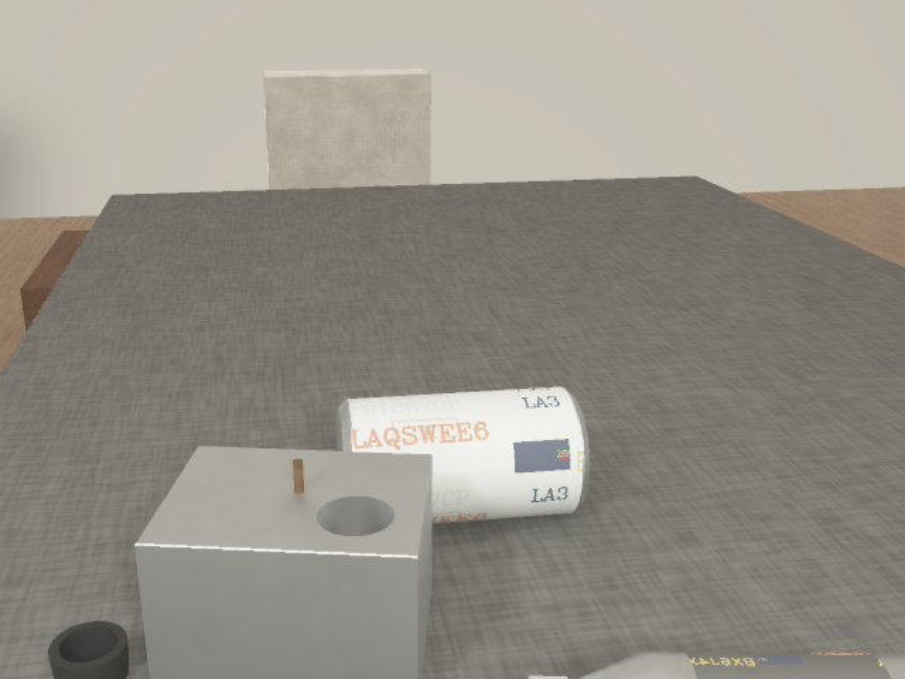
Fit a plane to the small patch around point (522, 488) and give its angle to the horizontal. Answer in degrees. Around 85 deg
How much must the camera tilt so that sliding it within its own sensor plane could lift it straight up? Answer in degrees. Around 20 deg
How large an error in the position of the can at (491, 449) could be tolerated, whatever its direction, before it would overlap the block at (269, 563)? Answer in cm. Around 2.3 cm
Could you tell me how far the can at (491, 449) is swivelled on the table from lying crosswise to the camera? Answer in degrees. Around 10 deg
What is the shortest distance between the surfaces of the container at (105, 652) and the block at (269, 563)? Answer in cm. Around 1.2 cm
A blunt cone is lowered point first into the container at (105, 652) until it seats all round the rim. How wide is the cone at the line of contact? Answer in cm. Around 2.3 cm
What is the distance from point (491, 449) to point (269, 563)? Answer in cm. Around 15.0 cm
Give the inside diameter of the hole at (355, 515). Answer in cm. Around 3.1 cm
